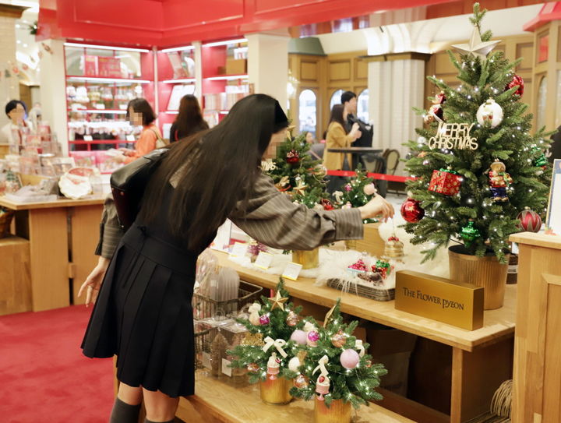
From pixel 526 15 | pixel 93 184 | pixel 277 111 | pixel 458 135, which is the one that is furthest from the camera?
pixel 526 15

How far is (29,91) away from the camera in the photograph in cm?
1562

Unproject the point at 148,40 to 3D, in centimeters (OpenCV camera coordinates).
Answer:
(-188, -243, 864)

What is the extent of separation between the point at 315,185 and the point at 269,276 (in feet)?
2.67

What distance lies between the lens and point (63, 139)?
8289 mm

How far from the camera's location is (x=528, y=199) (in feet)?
7.32

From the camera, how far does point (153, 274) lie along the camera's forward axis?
1906mm

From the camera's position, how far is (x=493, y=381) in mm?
2238

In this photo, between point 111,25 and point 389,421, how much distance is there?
7411mm

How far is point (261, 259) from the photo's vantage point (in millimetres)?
2885

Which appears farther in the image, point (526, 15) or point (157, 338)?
point (526, 15)

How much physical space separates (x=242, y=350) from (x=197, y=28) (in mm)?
6623

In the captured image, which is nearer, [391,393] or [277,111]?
[277,111]

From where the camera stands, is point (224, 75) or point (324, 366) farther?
point (224, 75)

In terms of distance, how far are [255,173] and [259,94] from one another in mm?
243

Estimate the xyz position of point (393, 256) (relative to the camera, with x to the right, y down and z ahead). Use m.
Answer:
(0.50, 0.20, 2.69)

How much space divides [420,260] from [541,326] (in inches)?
38.8

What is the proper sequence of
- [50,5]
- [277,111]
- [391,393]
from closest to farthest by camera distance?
[277,111] < [391,393] < [50,5]

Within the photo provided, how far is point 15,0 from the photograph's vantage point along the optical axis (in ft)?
34.6

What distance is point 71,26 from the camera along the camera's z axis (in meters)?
7.84

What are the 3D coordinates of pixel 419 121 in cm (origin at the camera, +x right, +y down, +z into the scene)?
(281, -181, 1227)

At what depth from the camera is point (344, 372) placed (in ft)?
6.31

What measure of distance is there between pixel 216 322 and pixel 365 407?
71 cm
